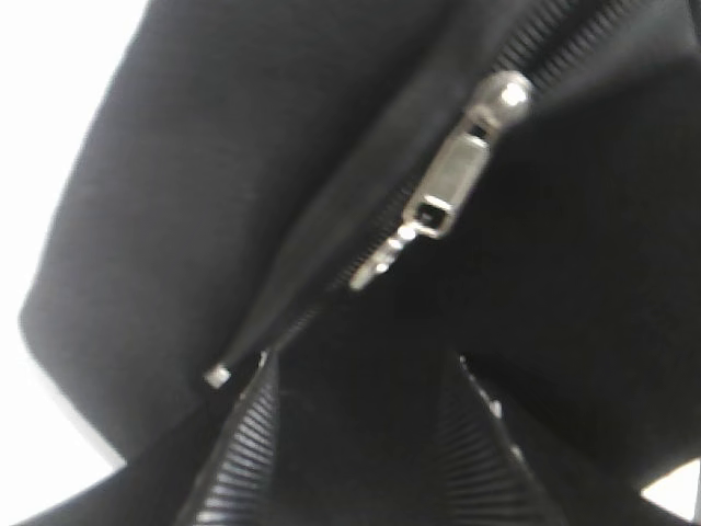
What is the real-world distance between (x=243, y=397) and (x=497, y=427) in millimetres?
43

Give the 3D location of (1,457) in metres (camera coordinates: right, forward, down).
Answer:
(-0.104, 0.162, 0.064)

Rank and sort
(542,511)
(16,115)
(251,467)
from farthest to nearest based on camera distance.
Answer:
(16,115) > (251,467) > (542,511)

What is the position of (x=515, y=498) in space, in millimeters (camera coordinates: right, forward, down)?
(22, 72, 33)

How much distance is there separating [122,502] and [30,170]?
0.181 metres

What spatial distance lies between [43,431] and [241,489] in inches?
4.57

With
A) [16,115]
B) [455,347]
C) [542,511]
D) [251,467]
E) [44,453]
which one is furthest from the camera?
[16,115]

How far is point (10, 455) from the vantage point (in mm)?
164

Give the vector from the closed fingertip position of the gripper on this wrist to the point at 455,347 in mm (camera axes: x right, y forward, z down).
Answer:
(21, 1, -9)

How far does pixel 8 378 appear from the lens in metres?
0.175

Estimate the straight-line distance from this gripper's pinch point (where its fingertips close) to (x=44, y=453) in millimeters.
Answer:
112

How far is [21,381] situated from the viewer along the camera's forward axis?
0.176m

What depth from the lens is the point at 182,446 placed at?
80 millimetres

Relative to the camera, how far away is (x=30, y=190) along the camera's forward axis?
0.204 m

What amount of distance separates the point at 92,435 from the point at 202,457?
11.9 centimetres

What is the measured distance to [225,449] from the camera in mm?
80

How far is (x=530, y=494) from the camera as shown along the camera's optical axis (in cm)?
6.9

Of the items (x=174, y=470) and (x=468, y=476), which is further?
(x=468, y=476)

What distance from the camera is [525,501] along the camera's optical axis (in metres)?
0.069

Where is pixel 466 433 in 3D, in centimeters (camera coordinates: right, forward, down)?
(2.1, 9.8, 3.4)

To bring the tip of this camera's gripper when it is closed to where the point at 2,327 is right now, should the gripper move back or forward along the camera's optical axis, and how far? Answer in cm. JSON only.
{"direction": "forward", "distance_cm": 5.9}

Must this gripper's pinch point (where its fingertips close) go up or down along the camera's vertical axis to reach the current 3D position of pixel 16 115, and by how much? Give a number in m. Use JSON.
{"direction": "up", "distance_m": 0.084}

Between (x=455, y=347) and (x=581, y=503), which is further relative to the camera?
(x=455, y=347)

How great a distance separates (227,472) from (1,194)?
0.563 ft

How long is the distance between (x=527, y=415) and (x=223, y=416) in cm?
5.0

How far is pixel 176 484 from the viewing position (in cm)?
7.0

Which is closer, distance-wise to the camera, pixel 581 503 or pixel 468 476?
pixel 581 503
